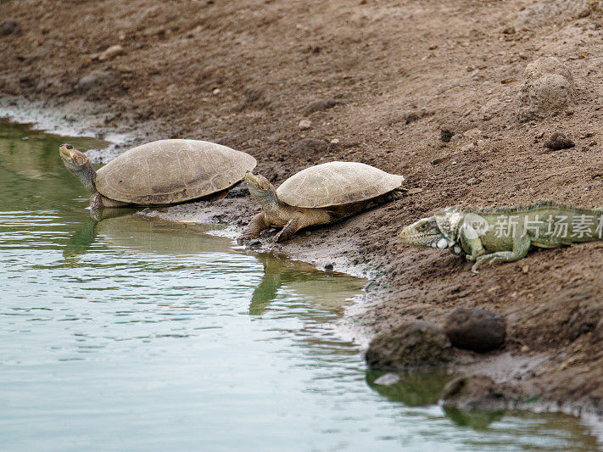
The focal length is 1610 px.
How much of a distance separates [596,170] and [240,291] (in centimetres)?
342

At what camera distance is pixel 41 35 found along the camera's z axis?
3738 cm

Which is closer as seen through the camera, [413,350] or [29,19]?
[413,350]

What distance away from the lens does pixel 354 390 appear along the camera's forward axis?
10.1 m

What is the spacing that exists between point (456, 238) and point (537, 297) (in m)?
1.95

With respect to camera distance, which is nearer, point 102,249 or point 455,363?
point 455,363

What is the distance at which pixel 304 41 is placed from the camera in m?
29.0

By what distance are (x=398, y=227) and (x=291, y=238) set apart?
69.2 inches

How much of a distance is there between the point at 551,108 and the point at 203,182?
4.55m

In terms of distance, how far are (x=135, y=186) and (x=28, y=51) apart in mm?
16999

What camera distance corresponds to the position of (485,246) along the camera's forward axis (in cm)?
1280

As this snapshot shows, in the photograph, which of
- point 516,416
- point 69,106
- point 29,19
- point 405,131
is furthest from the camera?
point 29,19

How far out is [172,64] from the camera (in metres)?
31.4

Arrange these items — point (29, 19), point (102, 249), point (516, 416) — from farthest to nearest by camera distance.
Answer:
1. point (29, 19)
2. point (102, 249)
3. point (516, 416)

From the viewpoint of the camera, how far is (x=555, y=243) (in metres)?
12.2

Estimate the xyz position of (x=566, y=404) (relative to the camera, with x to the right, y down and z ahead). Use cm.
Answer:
(150, 101, 913)

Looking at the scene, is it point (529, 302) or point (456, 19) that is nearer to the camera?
point (529, 302)

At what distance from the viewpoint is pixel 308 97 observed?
25.3 meters

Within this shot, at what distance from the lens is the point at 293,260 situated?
1619 cm

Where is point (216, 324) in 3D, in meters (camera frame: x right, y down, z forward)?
(-0.66, 0.76, 12.50)

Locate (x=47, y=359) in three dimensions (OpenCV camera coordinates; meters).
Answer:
(-1.77, 0.93, 11.29)

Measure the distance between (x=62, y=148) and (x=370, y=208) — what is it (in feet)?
18.8

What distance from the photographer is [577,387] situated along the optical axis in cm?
923
